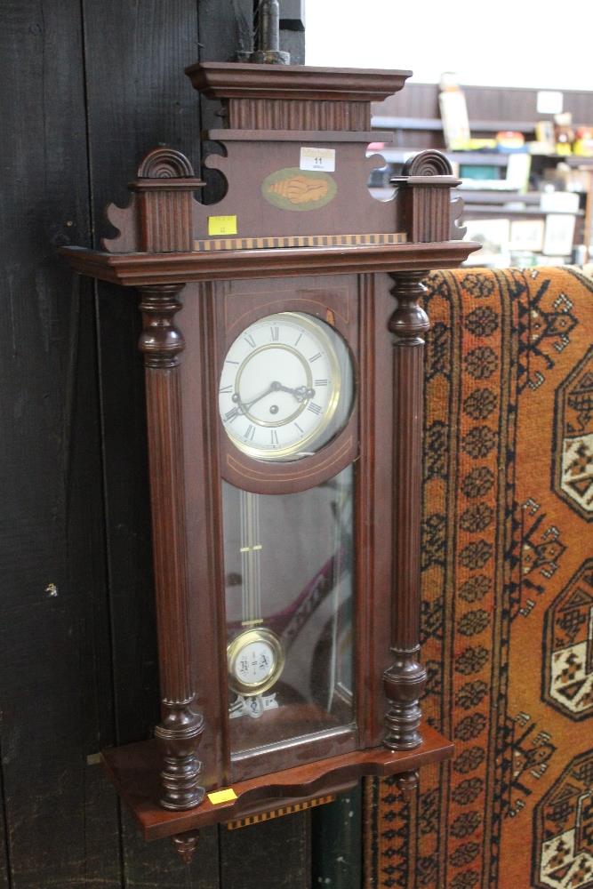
Query: What's the distance from my viewpoint to the wooden clock case at column 196, row 446? No need to be exact.
Result: 1.7 m
Query: What is the direct line distance between the clock base shelf at column 257, row 789 and the clock dial at column 283, row 387? No need to be exact.
Result: 0.5 m
Query: What's the range from the camera to the clock dial at column 283, row 387? No need to be exact.
Result: 1.8 m
Query: Are the camera and the spot at column 395, row 716 separated by more than 4 m? Reply YES or NO.
Result: NO
Query: For this image, is the clock base shelf less than 2.4 m away from the camera? Reply YES or NO.
Result: YES
